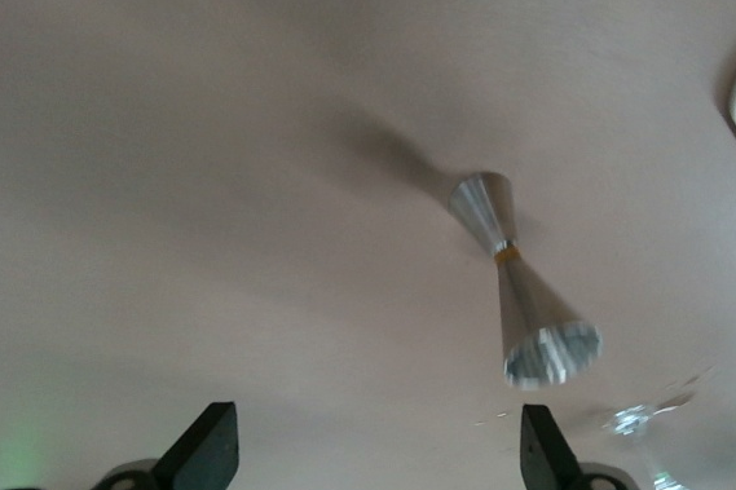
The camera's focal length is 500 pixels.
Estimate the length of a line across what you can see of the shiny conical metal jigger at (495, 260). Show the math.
Real span ≈ 12.6 cm
Edges: (454, 190), (566, 379)
Span in pixels = √((566 − 454)² + (379 − 190)²) = 220 px
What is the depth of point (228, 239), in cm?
29.4
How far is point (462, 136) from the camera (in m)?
0.278
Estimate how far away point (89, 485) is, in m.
0.467
